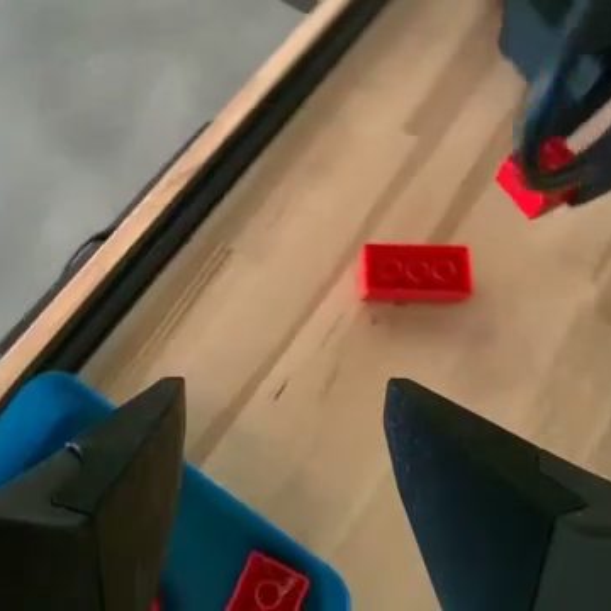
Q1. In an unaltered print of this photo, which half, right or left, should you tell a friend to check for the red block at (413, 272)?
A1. Right.

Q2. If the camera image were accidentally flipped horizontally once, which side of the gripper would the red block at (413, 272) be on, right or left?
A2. Left.

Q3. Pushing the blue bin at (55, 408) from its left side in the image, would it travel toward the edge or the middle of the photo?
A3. The middle.

